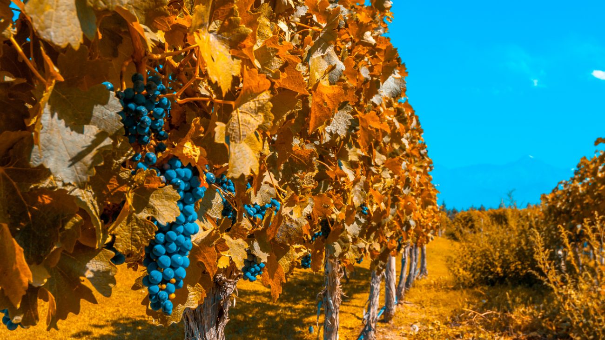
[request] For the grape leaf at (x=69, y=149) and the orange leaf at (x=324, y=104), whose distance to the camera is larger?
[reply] orange leaf
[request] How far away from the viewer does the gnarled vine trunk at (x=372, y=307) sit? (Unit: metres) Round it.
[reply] 3.41
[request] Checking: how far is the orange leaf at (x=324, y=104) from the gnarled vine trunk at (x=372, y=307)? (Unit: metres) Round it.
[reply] 2.59
